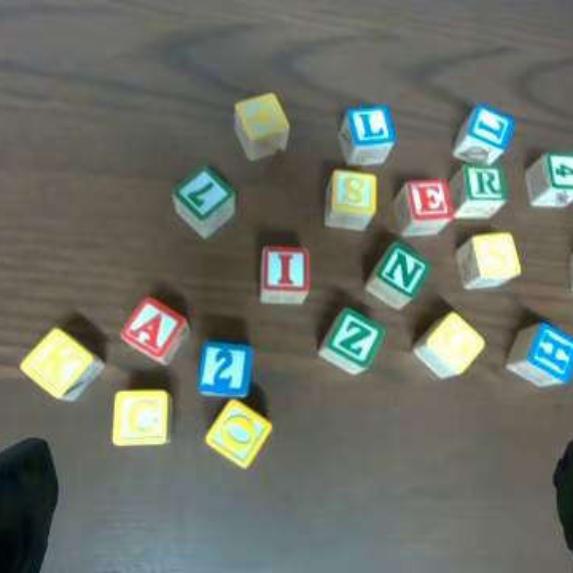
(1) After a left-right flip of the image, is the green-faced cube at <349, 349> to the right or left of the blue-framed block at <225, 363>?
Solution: Left.
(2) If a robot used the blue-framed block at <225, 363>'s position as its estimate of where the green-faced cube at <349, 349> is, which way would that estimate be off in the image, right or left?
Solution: Left.
